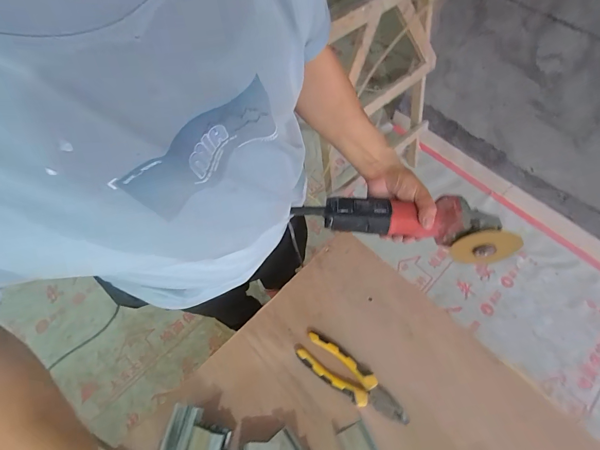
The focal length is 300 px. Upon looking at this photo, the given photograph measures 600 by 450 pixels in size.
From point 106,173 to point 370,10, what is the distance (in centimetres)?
87.5

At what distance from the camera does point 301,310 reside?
551 mm

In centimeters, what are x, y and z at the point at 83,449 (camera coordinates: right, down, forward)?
(-20.5, 21.2, 28.2)

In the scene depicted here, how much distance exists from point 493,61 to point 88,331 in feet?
6.551

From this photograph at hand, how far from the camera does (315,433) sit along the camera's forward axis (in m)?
0.465

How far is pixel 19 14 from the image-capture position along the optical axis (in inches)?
5.17

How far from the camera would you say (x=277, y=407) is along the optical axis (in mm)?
482

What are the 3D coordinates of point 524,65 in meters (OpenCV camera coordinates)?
(0.803, -0.570, 1.069)

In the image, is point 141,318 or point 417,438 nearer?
point 417,438

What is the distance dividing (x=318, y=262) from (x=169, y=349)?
96.0 cm

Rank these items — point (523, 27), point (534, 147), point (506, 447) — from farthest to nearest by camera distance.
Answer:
point (534, 147), point (523, 27), point (506, 447)

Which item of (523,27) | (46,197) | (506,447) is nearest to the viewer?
(46,197)

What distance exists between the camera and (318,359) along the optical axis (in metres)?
0.508

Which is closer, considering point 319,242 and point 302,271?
point 302,271

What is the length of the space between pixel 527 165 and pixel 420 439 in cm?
131.3

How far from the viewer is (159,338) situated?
4.062ft

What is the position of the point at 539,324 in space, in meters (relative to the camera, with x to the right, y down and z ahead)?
(1.040, 0.431, 1.300)

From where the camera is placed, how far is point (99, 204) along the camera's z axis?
8.32 inches

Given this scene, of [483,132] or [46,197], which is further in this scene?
[483,132]

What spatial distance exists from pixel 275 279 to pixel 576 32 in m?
1.284

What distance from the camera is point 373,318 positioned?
54.4 centimetres

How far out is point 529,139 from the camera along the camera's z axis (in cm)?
124.9

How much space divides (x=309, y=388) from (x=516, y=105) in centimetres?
135.8
